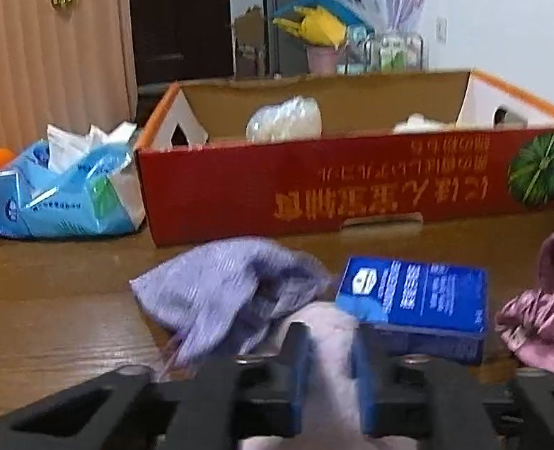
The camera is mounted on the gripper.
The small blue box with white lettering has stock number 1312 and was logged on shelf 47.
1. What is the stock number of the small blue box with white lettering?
The small blue box's stock number is 1312.
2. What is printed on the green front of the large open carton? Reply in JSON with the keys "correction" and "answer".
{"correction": "The front of the large open carton is red, not green.", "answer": "Upside-down East Asian lettering in a gold or orange tone, with a round green picture near the right end."}
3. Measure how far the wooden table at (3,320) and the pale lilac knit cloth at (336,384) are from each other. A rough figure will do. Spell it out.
Two hundred fifty-one millimetres.
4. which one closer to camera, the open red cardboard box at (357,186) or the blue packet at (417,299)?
The blue packet.
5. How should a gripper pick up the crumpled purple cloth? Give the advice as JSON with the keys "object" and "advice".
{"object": "crumpled purple cloth", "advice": "Pinch a raised fold and lift slowly, since the fabric is soft and will droop."}
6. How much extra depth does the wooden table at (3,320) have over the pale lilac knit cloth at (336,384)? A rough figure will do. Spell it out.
One hundred seventy-one millimetres.
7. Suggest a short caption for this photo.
Gripper over a cluttered wooden table
